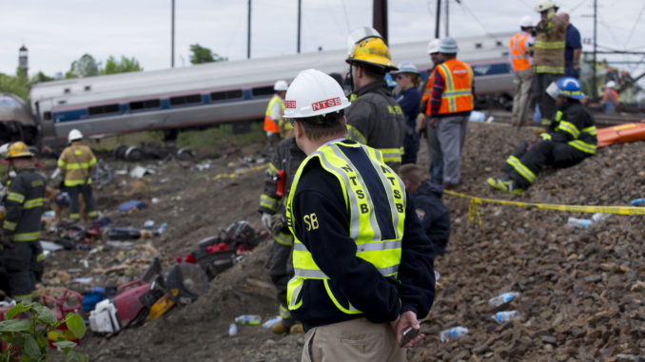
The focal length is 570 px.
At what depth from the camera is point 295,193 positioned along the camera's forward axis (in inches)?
86.4

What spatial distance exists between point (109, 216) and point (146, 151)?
8409mm

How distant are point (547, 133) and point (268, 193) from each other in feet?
15.3

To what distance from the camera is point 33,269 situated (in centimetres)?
768

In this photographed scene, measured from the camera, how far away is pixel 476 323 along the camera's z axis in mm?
4730

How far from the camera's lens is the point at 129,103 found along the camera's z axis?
23609 millimetres

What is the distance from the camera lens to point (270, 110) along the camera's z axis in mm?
11070

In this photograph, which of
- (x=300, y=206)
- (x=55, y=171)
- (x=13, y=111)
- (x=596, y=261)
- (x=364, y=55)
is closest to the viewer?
(x=300, y=206)

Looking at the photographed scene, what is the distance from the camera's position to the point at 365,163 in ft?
7.49

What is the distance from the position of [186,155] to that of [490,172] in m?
15.3

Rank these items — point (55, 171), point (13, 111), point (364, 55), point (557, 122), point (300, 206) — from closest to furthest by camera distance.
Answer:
point (300, 206)
point (364, 55)
point (557, 122)
point (55, 171)
point (13, 111)

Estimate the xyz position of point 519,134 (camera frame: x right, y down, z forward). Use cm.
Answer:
(376, -89, 1088)

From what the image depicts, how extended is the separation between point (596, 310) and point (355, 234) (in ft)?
9.46

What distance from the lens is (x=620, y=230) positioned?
535 cm

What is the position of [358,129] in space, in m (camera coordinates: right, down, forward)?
(0.27, -0.38, 4.27)

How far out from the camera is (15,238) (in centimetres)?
736

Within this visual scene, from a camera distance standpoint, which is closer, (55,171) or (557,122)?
(557,122)

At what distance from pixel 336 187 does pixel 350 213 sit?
11cm

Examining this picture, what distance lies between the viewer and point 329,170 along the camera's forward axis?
212 cm

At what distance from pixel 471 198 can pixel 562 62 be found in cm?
340

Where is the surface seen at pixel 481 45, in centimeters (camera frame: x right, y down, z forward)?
(656, -560, 2348)

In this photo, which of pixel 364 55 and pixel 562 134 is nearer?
pixel 364 55

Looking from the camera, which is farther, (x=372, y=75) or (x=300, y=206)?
(x=372, y=75)
